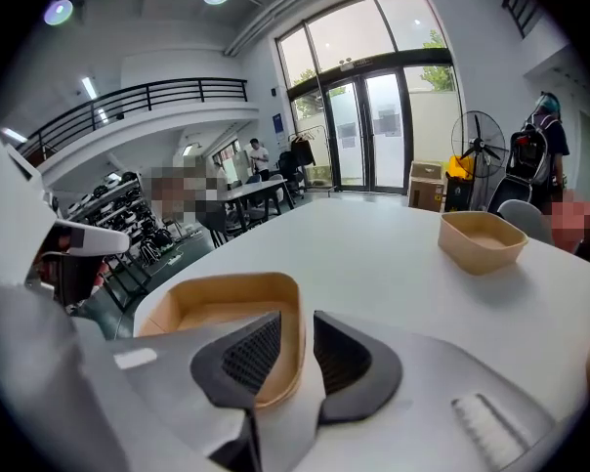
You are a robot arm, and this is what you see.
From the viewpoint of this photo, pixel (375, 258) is 0.22 meters away.
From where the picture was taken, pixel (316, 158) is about 3.46 meters away.
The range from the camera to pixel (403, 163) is 2.28 meters.
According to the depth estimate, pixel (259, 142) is 3.95 meters from the camera.
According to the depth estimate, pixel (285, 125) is 3.15 meters from the camera.
